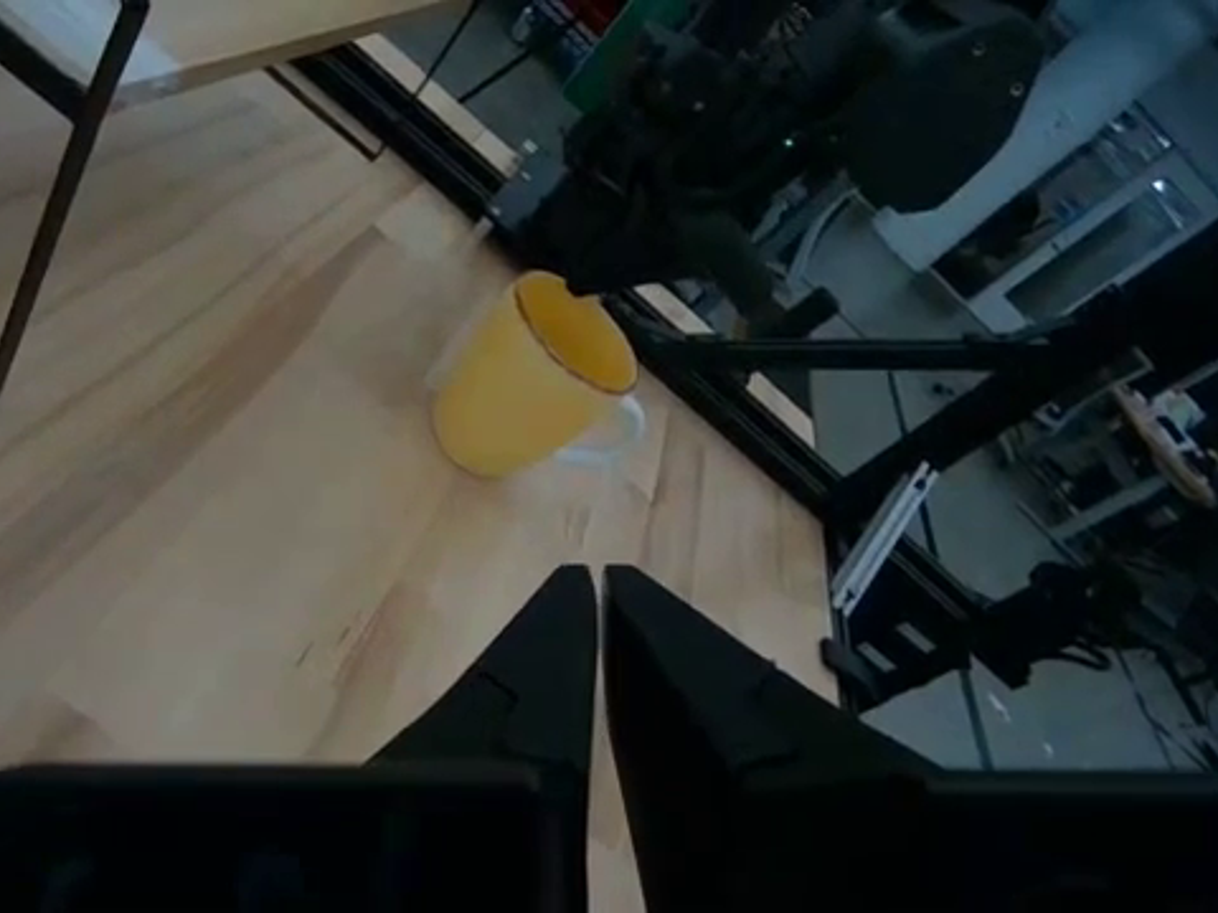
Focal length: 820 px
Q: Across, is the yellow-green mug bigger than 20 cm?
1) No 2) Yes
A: 1
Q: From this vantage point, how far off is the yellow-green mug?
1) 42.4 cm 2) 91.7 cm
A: 1
